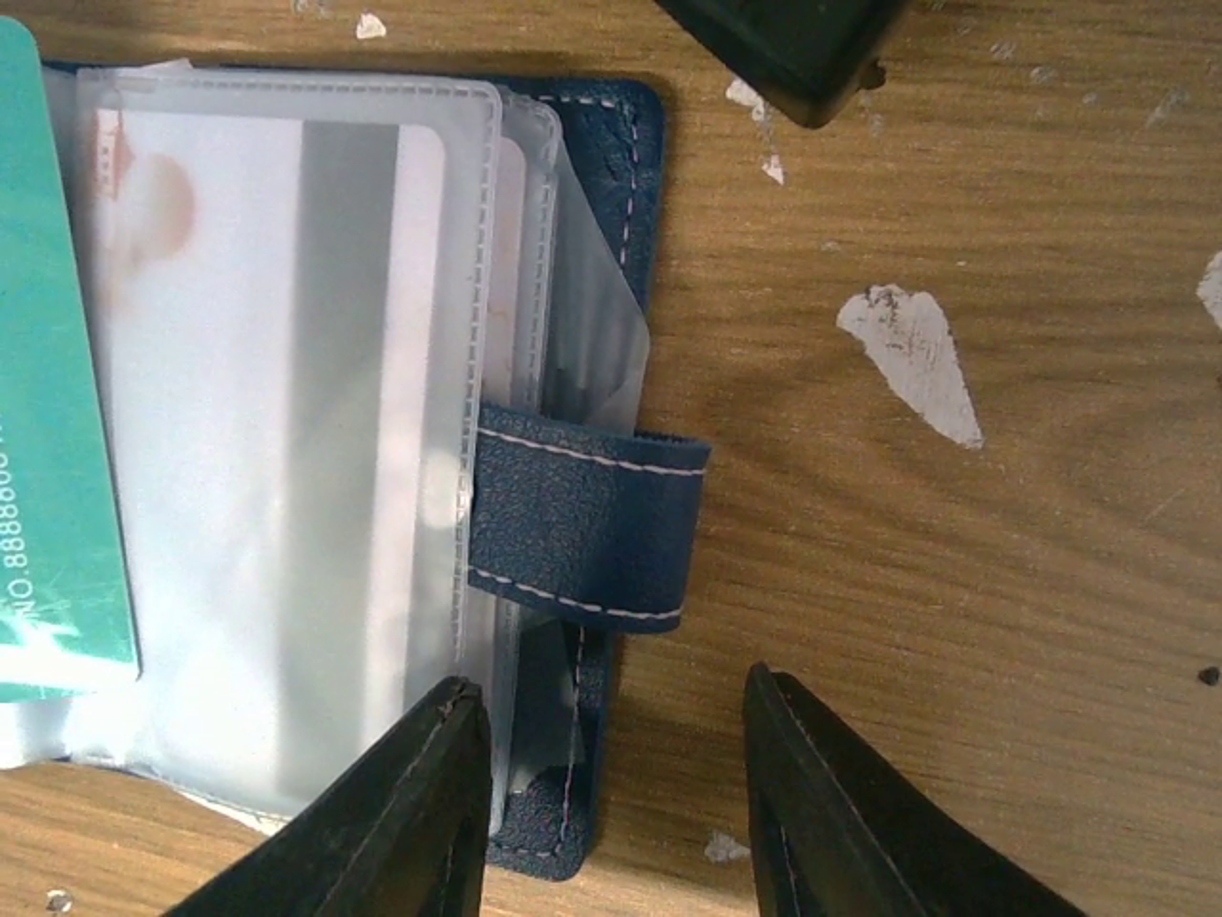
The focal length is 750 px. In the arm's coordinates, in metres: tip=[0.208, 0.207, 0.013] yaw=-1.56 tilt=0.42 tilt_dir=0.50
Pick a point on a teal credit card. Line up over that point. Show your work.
Teal credit card: pixel (65, 602)
Going straight down, the gripper lands at: (624, 704)
Offset right in the picture ~ -0.075 m
Offset up in the picture ~ 0.014 m
Picture right, in the arm's axes = (cos(yaw), sin(yaw)) = (cos(-1.56), sin(-1.56)) = (0.011, -1.000)
Picture up, in the arm's axes = (-sin(yaw), cos(yaw)) = (1.000, 0.011)
Move = offset right * picture right + offset up * picture up = -0.075 * (0.011, -1.000) + 0.014 * (1.000, 0.011) = (0.013, 0.075) m
New position = tip + move = (0.208, 0.207) + (0.013, 0.075) = (0.221, 0.282) m
Length of the move = sqrt(0.013**2 + 0.075**2) = 0.076 m
Lined up before moving (within 0.02 m)? 0.076 >= 0.02, so no
